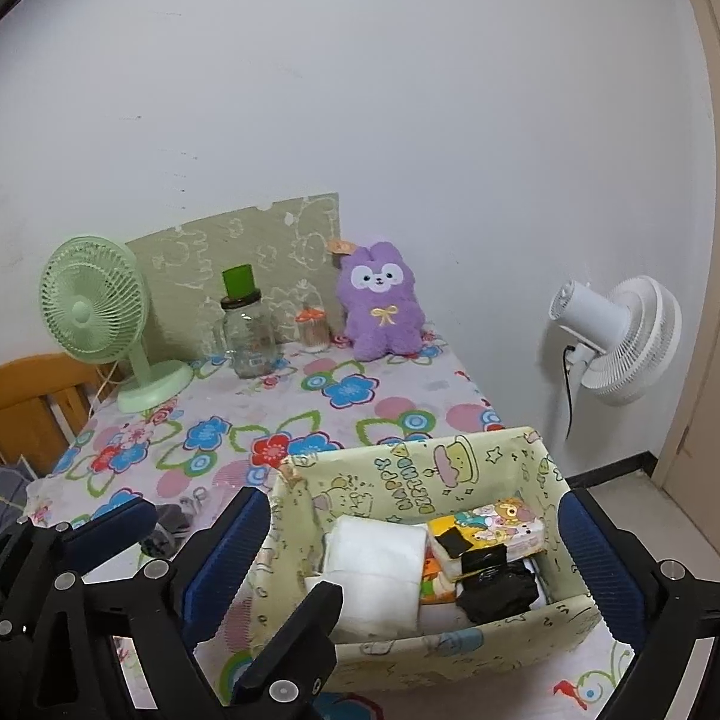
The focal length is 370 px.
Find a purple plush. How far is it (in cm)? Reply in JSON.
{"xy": [374, 287], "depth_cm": 60.0}
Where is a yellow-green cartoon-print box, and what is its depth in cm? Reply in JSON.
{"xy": [410, 482], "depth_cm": 27.8}
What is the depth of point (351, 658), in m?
0.14
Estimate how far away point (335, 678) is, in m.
0.15
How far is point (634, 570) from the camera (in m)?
0.07
